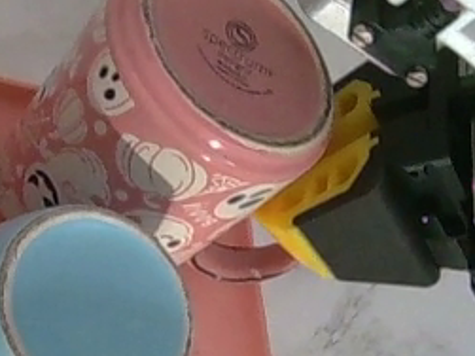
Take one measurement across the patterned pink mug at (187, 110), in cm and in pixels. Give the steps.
Actual size ≈ 8.9 cm
Edges: (50, 77), (328, 144)
Apparent size = √((328 - 50)² + (144 - 77)²) = 286 px
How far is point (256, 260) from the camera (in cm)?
31.7
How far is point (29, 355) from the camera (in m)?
0.178
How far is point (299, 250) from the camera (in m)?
0.267
